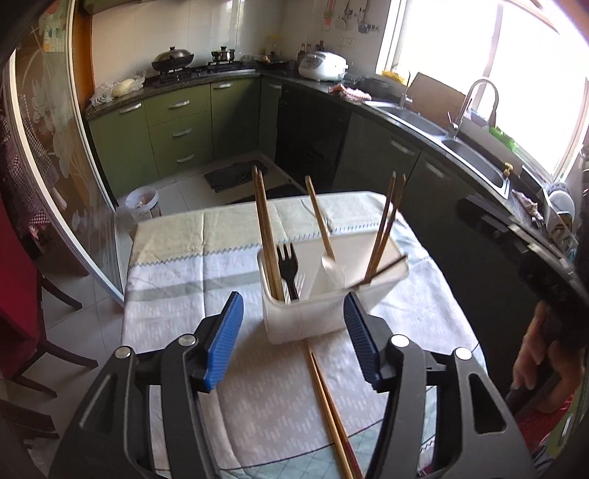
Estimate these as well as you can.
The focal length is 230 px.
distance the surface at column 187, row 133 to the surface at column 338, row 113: 41.6 inches
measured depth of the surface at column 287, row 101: 49.8 inches
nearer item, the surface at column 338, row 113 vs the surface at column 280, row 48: The surface at column 338, row 113
